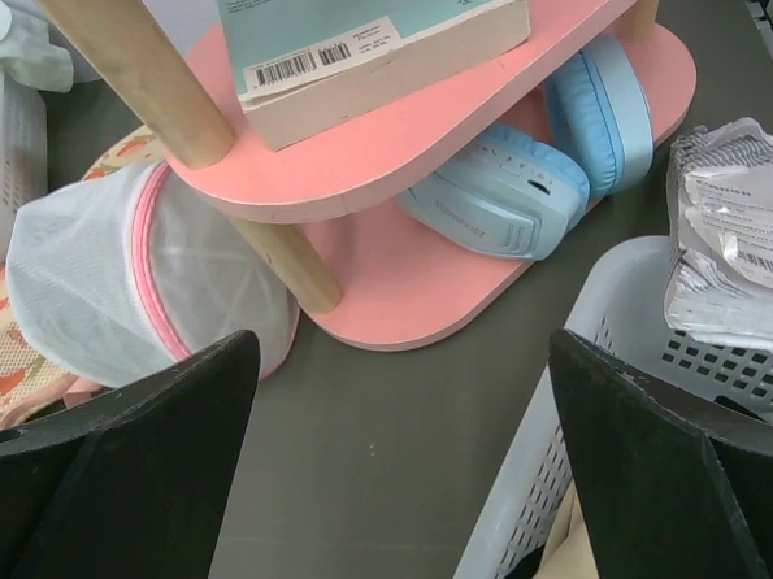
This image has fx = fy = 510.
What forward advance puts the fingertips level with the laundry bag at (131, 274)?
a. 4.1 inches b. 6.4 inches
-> a
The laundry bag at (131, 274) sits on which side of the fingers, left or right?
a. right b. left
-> b
